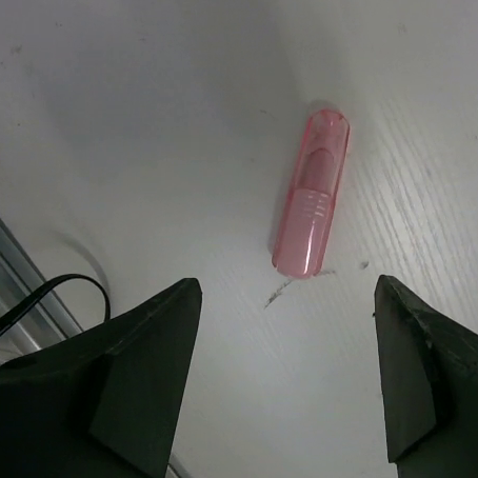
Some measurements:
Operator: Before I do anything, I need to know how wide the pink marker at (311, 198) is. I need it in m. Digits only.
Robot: 0.024
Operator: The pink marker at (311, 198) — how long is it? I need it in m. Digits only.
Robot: 0.086
